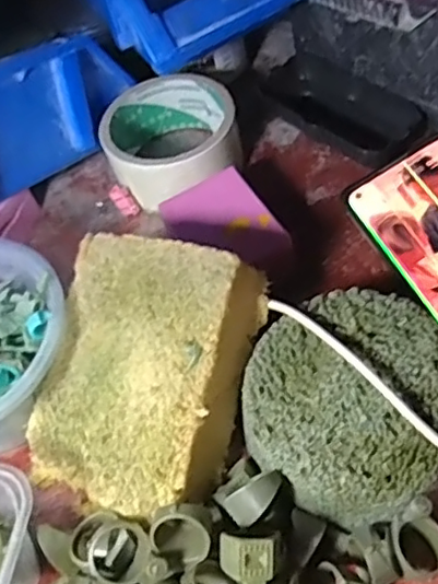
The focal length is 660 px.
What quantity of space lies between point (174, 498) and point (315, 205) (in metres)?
0.21

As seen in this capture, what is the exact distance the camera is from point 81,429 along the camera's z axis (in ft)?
1.03

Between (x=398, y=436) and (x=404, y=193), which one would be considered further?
(x=404, y=193)

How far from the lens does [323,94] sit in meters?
0.46

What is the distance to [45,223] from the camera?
454mm

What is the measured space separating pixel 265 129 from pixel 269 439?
25.0 cm

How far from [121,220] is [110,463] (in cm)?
19.0

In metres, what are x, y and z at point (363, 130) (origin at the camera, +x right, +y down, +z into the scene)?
(0.098, -0.109, 0.441)

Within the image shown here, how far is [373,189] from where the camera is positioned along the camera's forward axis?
385mm

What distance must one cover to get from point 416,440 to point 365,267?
13.3 cm

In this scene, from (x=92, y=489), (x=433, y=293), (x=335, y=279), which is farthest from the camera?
(x=335, y=279)

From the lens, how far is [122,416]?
305 millimetres

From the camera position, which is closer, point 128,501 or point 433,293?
point 128,501

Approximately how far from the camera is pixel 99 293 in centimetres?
33.0

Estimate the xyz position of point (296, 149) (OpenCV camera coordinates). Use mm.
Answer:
(53, -97, 448)

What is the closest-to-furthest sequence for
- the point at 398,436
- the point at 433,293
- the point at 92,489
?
the point at 398,436 < the point at 92,489 < the point at 433,293

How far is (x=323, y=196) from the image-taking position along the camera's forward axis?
0.42m

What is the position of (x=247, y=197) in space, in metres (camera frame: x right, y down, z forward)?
(0.017, -0.055, 0.386)

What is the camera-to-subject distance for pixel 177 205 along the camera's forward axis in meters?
0.39

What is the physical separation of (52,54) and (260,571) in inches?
12.20

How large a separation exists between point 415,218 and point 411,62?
101mm

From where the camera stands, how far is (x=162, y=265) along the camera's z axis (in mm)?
318

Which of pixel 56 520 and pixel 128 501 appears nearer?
pixel 128 501
